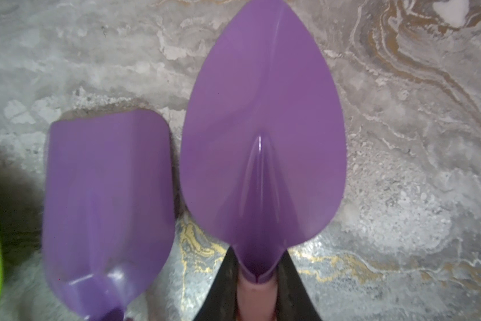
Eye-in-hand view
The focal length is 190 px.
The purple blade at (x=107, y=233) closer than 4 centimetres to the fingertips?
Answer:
No.
